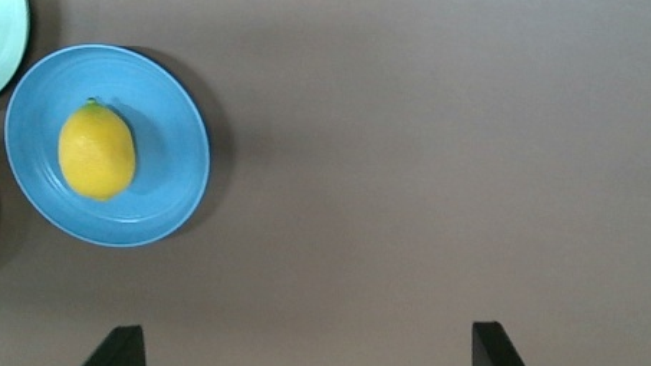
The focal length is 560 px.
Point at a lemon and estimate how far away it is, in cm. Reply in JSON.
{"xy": [95, 139], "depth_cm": 47.8}
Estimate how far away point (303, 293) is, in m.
0.566
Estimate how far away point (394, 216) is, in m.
0.537
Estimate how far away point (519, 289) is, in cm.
54.4
